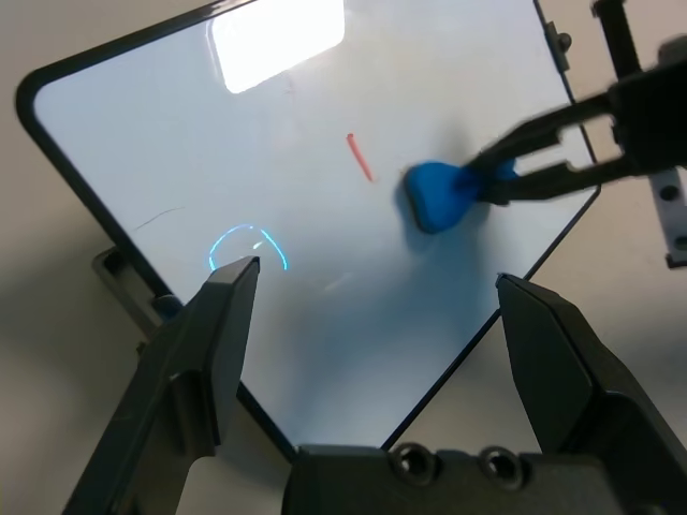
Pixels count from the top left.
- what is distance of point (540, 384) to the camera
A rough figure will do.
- 10 cm
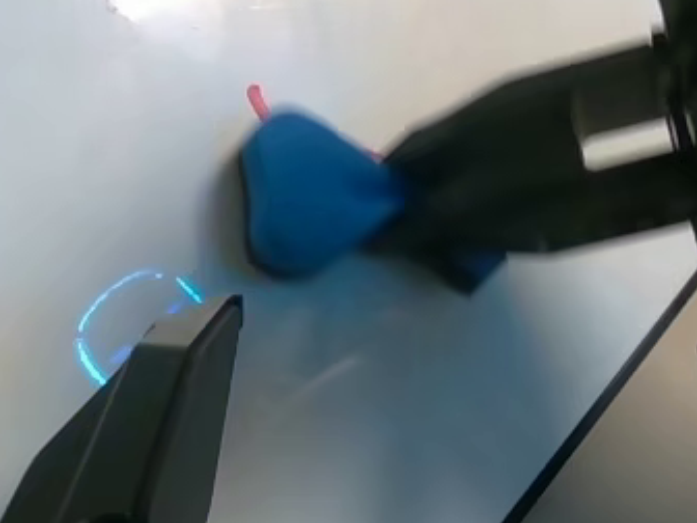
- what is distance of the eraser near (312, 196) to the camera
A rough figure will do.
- 20 cm
